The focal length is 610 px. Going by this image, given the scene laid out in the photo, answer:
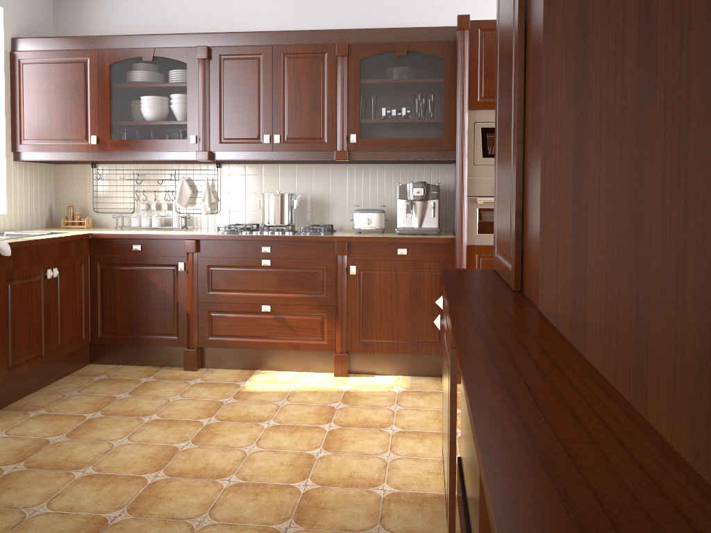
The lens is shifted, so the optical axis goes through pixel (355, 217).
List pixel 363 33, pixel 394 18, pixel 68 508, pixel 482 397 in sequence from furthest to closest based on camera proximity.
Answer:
pixel 394 18 > pixel 363 33 > pixel 68 508 > pixel 482 397

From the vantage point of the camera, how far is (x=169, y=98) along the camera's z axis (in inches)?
148

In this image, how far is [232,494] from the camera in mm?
2147

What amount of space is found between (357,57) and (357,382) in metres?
1.87

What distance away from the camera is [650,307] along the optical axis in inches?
53.1

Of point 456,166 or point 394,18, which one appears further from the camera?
point 394,18

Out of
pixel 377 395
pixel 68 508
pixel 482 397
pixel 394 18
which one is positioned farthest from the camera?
pixel 394 18

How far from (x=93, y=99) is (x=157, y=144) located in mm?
500

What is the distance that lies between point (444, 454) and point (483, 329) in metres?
0.92

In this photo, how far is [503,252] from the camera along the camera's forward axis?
1.82m

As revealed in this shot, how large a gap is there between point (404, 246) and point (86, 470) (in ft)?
6.33

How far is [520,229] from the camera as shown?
1596mm

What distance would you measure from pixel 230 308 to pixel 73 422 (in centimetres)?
107

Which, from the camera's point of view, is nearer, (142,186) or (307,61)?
(307,61)

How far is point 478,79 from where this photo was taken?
3.43 meters

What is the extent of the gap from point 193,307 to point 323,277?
0.80 meters

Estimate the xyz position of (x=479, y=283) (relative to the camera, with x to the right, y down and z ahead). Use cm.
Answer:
(36, 19, 176)

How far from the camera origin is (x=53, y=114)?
385cm

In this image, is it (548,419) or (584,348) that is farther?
(584,348)

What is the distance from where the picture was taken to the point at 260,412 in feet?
9.68

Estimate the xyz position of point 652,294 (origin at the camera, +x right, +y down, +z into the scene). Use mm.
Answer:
(651, 169, 1346)

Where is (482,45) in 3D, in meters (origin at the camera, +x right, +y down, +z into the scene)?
(0.71, -0.96, 3.43)

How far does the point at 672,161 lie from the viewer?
4.37 ft
